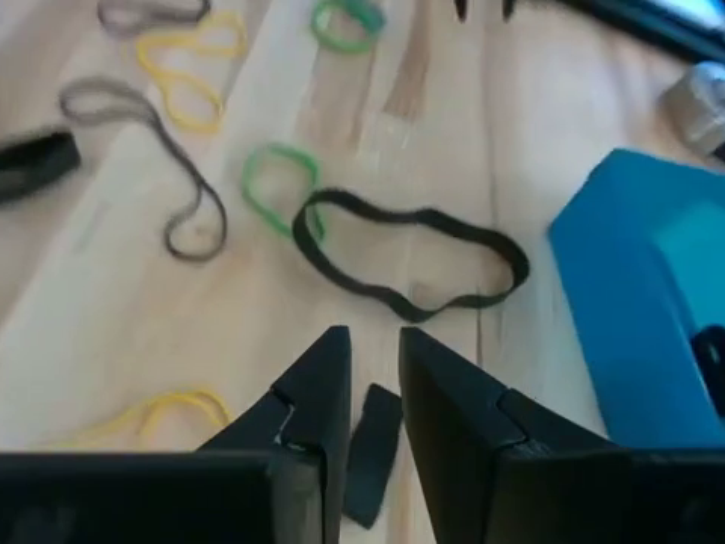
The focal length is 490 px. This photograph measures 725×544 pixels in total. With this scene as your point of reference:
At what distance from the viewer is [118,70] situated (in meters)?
0.281

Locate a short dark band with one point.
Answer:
(373, 431)

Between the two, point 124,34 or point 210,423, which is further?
point 124,34

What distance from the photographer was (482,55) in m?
0.434

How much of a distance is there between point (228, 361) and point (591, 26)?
54.2 centimetres

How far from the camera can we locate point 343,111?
0.334 meters

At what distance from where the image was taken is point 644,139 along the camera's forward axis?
18.20 inches

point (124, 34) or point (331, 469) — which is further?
point (124, 34)

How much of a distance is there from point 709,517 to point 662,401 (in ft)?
0.816

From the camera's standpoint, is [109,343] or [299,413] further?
[109,343]

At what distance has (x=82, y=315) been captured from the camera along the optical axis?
0.209 meters

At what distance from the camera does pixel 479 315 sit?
29.0 cm

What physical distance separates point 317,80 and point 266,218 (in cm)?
12.8

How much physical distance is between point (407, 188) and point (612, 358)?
157 millimetres

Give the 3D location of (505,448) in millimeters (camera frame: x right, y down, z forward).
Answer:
(18, 22, 62)

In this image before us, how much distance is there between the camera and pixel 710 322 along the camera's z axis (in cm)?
34.4

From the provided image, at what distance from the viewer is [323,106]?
0.329m

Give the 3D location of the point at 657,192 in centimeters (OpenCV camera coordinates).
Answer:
(20.0, -5.4, 34.1)
